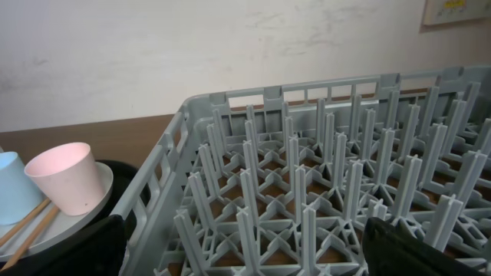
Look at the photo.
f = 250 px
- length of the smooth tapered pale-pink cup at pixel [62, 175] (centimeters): 9.8
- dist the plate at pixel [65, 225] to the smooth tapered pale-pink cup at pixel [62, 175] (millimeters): 91
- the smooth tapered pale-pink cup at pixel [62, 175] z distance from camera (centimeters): 29.9
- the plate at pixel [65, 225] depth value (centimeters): 34.2
